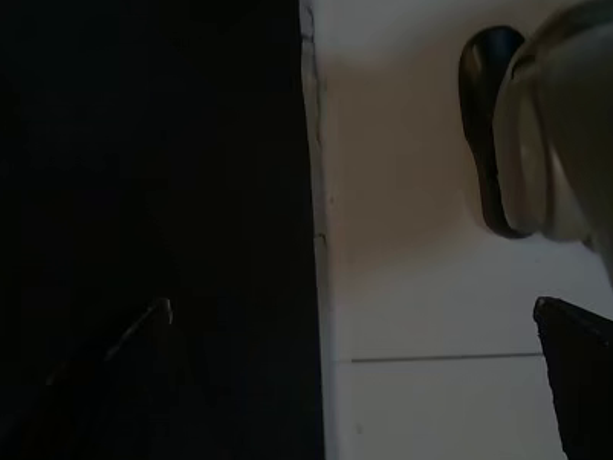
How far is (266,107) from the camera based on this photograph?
55.4 cm

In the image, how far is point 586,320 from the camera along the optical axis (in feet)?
0.31

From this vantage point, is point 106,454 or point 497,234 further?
point 497,234

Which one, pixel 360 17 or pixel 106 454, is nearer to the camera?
pixel 106 454

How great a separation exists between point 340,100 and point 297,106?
4.0 centimetres

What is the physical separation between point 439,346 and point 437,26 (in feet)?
0.98

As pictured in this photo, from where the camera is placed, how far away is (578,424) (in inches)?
3.68

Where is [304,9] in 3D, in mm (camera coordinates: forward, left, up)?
(552, 1, 192)

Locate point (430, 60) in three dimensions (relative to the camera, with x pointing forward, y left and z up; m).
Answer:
(0.556, -0.110, 0.150)

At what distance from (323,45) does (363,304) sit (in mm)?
243

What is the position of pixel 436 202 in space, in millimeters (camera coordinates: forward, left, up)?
(578, -121, 26)

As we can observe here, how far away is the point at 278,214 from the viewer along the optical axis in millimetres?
572

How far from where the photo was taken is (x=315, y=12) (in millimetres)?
553

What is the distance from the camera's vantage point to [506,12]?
542 millimetres

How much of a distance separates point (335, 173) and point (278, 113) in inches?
2.92

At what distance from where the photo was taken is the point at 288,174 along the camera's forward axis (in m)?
0.57

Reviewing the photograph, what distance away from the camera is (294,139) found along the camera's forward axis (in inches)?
22.04

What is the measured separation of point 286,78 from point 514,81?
32.4cm

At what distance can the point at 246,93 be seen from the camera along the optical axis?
1.814 feet

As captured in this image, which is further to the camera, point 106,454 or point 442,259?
point 442,259

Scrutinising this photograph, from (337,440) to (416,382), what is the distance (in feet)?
0.33
